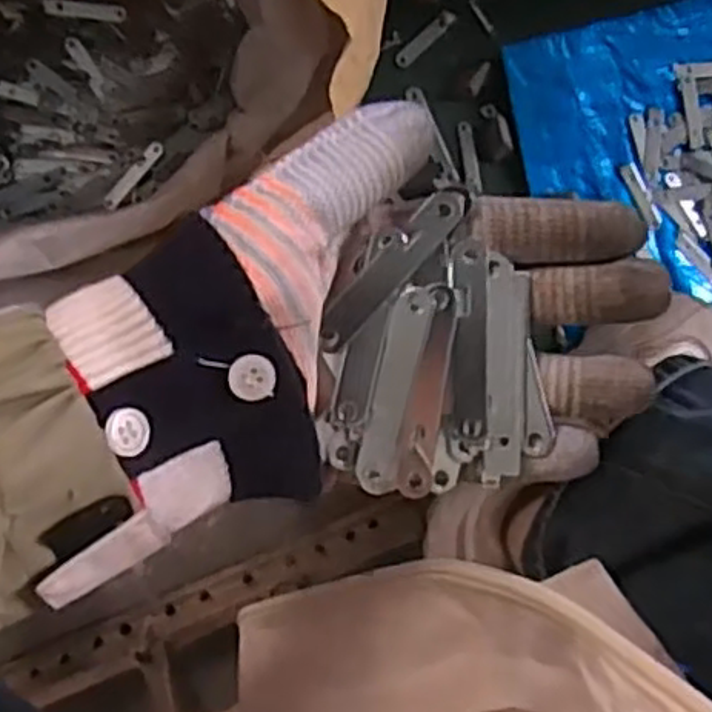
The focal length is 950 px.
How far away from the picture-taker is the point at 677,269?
66.6 cm

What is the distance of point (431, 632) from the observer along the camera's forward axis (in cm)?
28.0

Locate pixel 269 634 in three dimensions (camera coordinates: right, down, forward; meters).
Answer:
(-0.029, 0.094, 0.323)

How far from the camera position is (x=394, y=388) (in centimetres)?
25.8

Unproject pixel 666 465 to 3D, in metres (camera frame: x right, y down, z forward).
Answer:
(0.161, 0.056, 0.486)

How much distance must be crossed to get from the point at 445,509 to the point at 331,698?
1.147 feet

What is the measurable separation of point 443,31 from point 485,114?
0.063 m

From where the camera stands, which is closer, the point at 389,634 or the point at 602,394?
the point at 602,394

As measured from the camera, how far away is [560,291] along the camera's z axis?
25.9 centimetres

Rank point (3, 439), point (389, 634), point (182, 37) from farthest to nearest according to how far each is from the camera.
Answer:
point (182, 37) > point (389, 634) > point (3, 439)

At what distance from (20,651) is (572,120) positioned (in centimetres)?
51.8

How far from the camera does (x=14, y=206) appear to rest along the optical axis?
0.627 meters

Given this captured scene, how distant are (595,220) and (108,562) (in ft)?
0.501

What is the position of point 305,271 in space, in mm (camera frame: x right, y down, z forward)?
(-12, -21, 234)

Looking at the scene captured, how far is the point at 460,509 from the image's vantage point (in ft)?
2.045

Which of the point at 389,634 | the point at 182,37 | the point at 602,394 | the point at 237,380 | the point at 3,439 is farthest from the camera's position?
the point at 182,37

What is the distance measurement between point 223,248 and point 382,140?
54 millimetres

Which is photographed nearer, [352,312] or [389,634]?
[352,312]

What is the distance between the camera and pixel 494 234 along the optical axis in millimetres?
259

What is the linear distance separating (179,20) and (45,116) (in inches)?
4.28

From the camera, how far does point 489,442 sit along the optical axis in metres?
0.260

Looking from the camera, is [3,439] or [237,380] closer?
[3,439]

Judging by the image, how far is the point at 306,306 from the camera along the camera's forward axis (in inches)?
9.31
